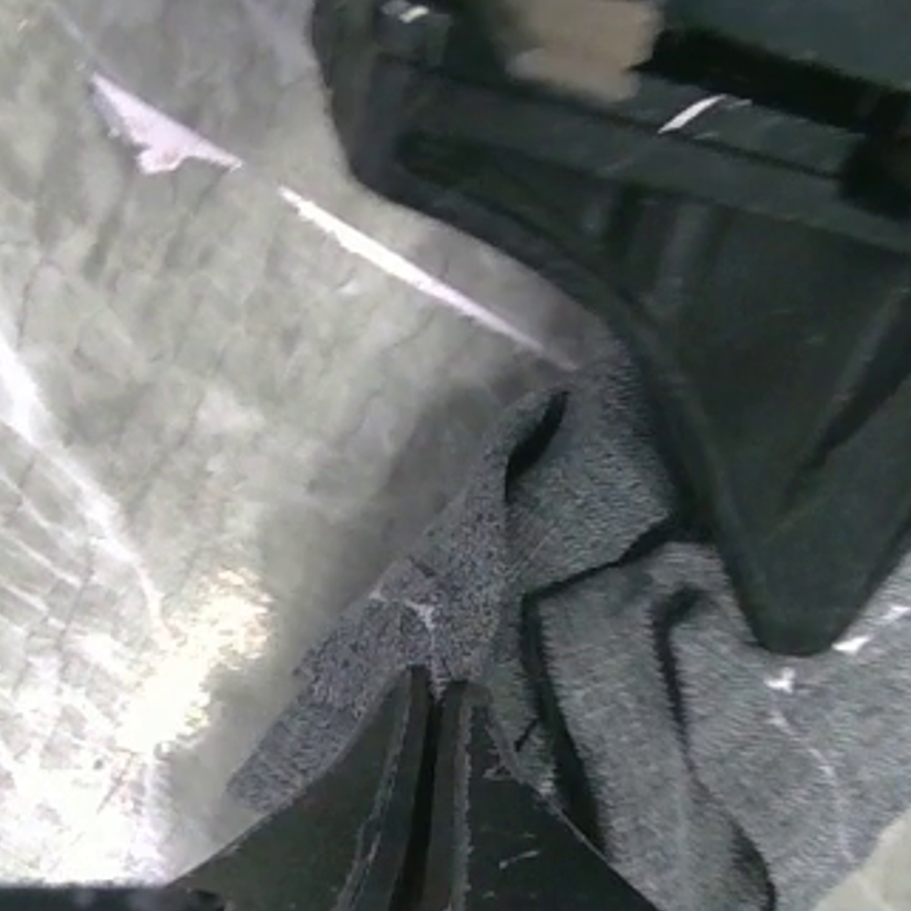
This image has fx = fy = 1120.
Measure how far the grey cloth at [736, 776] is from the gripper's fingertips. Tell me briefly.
I estimate 2.6 inches.
